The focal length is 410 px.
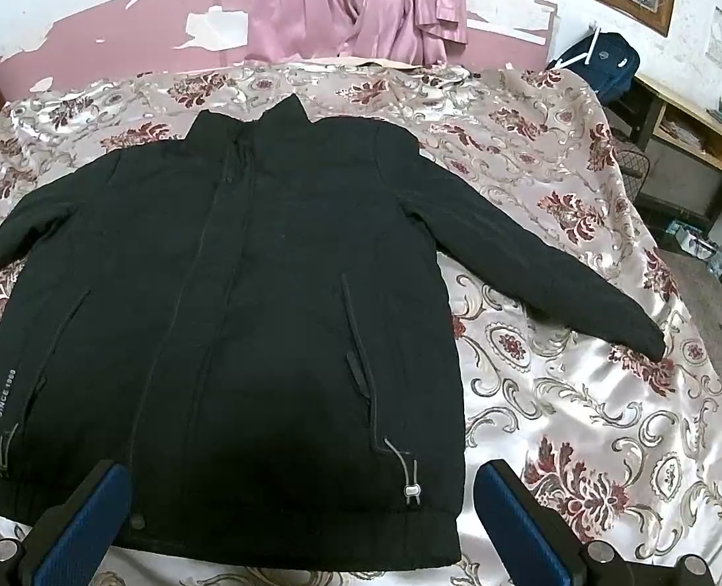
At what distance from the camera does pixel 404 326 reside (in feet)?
1.293

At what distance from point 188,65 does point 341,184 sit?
107.5 cm

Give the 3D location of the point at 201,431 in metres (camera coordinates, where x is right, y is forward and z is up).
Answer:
(-0.128, 0.297, -0.111)

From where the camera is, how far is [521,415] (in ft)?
1.300

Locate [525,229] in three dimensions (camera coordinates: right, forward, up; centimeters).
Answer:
(27.0, 62.0, 10.8)

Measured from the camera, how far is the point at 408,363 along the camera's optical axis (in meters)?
0.365

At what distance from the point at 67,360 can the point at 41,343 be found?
0.160 ft

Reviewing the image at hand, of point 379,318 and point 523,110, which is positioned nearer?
point 379,318

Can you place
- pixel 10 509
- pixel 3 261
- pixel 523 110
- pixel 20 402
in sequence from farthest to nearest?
pixel 523 110 > pixel 3 261 > pixel 20 402 > pixel 10 509

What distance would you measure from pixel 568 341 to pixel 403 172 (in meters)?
0.333

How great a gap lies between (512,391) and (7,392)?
1.806 feet

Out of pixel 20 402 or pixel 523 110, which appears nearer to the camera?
pixel 20 402

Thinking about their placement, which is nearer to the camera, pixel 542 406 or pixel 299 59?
pixel 542 406

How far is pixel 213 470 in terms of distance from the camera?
27.8 centimetres

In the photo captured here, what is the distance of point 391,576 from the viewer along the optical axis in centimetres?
26.3

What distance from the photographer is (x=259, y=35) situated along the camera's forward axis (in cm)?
112.9

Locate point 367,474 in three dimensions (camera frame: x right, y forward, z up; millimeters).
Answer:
(8, 291, -138)

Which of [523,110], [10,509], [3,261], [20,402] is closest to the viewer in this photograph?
[10,509]

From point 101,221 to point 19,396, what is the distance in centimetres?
26.7

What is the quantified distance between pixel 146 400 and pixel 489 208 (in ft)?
1.774

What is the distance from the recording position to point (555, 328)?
0.537 m

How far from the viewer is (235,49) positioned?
117.5cm

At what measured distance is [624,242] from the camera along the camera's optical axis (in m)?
0.735
